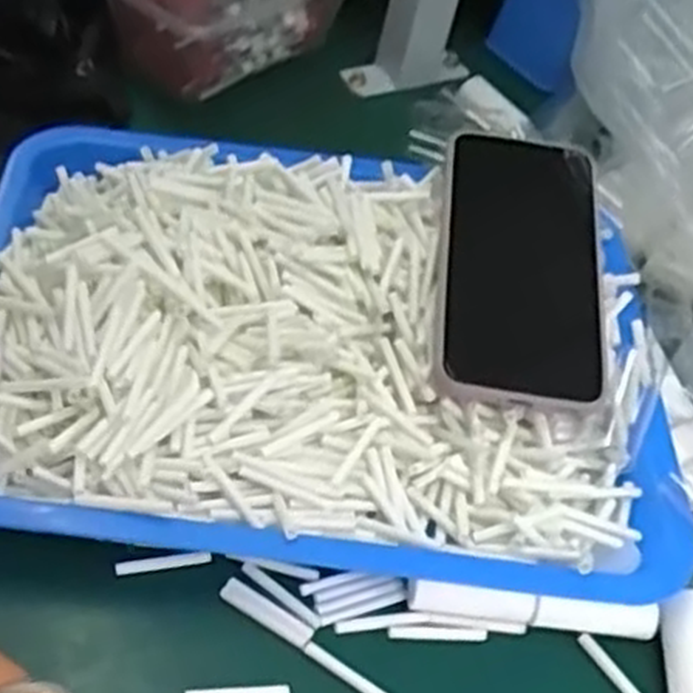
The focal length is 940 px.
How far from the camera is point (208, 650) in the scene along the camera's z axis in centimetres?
36.2

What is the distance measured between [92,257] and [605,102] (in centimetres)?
31.1

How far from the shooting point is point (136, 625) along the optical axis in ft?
1.20

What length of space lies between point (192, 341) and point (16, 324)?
0.08 m

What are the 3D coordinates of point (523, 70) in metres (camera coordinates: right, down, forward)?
(0.116, -0.185, 0.685)

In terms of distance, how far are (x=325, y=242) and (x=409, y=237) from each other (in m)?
0.04

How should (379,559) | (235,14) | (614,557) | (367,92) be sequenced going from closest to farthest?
(379,559)
(614,557)
(235,14)
(367,92)

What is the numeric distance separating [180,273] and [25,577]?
0.15 m

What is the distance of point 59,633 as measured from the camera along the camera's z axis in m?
0.36

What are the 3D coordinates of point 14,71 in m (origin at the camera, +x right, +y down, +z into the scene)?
(-0.192, -0.158, 0.541)

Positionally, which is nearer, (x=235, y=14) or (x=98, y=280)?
(x=98, y=280)

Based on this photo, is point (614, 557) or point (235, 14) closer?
point (614, 557)

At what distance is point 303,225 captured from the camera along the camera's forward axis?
464 mm

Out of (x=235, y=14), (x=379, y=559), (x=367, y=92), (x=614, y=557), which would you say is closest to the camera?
(x=379, y=559)

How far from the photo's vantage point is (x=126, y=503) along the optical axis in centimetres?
36.3

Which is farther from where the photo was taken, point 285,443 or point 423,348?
point 423,348

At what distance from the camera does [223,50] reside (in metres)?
0.59

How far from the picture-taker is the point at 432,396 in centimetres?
44.2

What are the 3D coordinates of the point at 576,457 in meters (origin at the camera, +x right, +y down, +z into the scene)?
(0.103, 0.051, 0.446)

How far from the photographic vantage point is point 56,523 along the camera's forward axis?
352 millimetres

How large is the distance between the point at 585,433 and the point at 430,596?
10.8 centimetres

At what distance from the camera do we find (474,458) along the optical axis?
42.3cm

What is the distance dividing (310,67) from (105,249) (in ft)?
0.94
